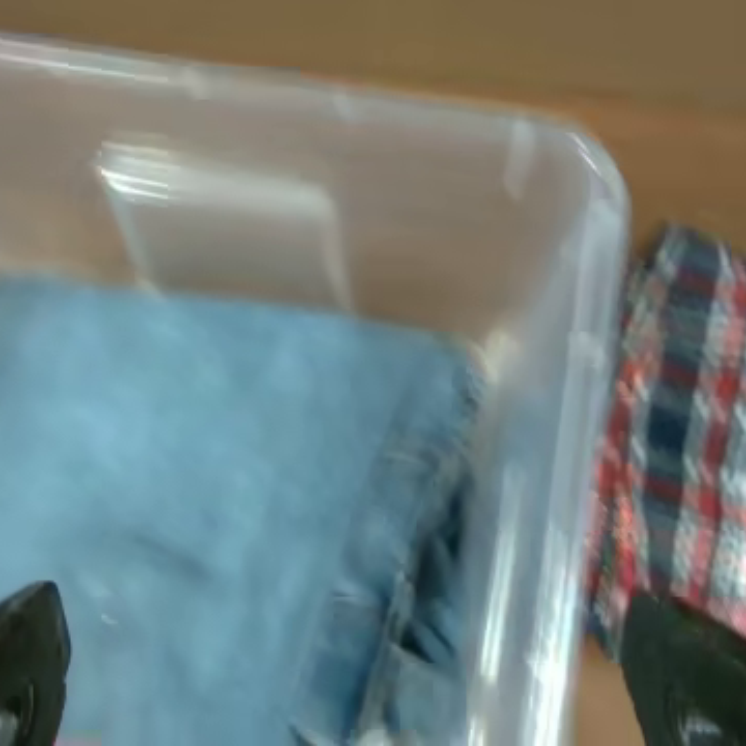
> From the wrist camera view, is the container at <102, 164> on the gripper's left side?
yes
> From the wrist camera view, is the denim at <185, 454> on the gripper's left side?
yes
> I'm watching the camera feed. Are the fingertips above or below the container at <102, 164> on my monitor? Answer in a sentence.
The fingertips appear below the container at <102, 164> in the picture.
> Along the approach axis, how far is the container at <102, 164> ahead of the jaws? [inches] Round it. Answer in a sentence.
The forward distance from the fingertips along the approach axis to the container at <102, 164> is 8 in.
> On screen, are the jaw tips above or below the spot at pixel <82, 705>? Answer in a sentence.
The jaw tips appear above the spot at pixel <82, 705> in the shot.
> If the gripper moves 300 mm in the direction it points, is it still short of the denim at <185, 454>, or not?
no
